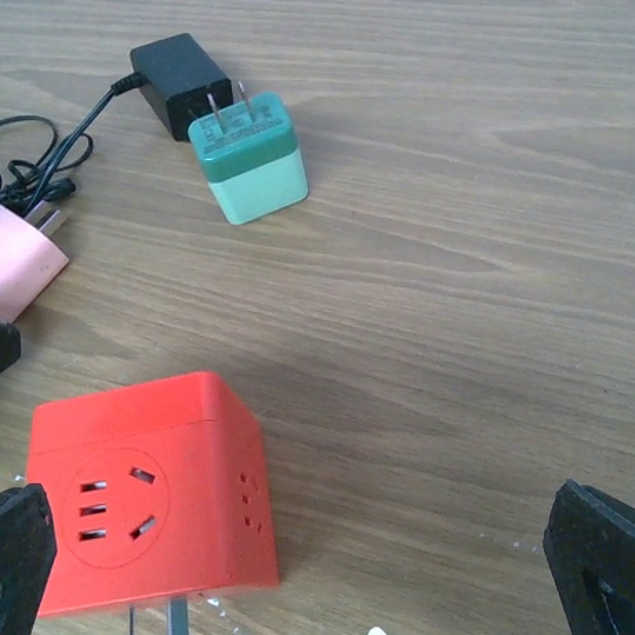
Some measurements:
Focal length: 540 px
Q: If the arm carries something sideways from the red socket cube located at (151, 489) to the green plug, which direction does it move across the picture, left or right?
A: Right.
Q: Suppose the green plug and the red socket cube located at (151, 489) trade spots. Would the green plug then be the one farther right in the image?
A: No.
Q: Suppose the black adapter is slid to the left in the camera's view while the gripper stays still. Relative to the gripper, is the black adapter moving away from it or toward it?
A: Away from it.
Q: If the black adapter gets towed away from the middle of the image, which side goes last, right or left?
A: Right.
